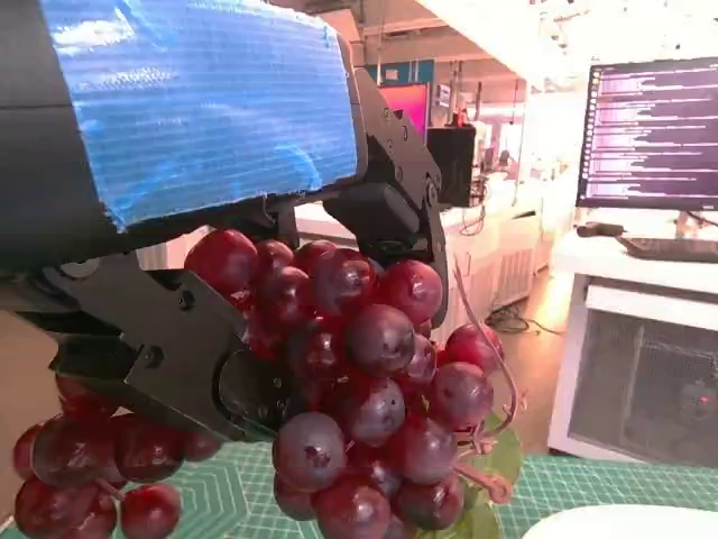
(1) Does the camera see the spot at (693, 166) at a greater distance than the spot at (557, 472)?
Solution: Yes
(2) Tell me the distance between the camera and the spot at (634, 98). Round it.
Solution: 104 centimetres
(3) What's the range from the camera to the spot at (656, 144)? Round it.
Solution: 105 centimetres
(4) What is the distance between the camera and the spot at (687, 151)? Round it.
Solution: 103 centimetres
